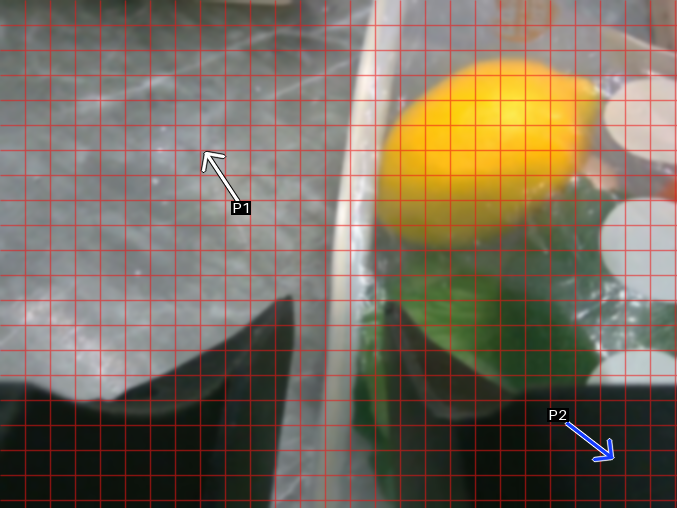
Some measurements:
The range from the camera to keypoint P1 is 0.227 metres.
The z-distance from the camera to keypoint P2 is 0.029 metres.
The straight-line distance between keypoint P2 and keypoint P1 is 0.223 metres.
